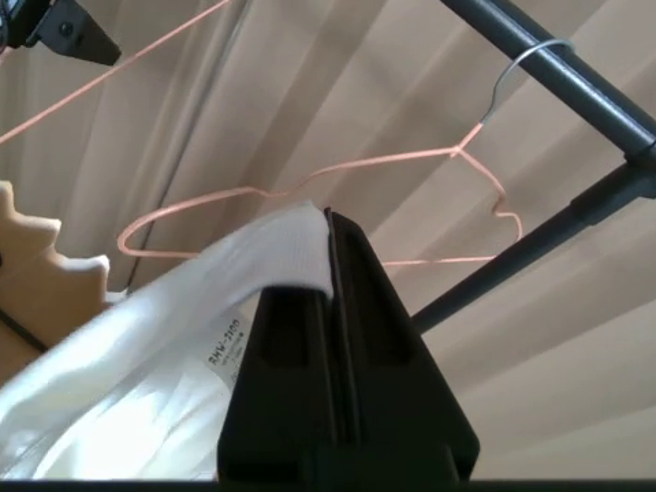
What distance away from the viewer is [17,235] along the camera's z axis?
1.179 m

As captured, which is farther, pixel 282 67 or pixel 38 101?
pixel 38 101

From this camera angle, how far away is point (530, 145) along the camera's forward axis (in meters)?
0.671

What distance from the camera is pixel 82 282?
121.5 centimetres

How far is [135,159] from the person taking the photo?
1013 mm

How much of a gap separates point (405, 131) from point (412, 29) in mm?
156

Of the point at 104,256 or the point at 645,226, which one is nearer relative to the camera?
the point at 645,226

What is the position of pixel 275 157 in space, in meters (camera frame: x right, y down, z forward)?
(-0.106, -0.174, 0.871)

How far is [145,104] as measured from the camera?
2.982ft

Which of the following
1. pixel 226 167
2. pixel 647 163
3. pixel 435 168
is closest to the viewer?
pixel 647 163

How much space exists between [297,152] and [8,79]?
0.778 meters

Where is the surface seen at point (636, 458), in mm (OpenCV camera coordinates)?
(581, 404, 897)

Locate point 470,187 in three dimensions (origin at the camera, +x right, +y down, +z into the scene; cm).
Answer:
(22.8, -9.4, 74.2)

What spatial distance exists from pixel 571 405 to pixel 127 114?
108.0cm

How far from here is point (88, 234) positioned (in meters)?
1.219

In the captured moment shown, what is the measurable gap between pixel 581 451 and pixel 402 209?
63.3cm

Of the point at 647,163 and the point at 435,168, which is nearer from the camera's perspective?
the point at 647,163

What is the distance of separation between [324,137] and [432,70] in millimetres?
214

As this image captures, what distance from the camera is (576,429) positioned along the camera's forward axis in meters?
0.926

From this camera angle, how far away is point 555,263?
2.475 ft

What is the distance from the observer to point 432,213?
0.798 metres

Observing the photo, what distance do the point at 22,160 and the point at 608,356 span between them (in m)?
1.417

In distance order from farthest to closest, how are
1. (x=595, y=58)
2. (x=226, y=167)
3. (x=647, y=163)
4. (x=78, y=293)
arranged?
(x=78, y=293), (x=226, y=167), (x=595, y=58), (x=647, y=163)
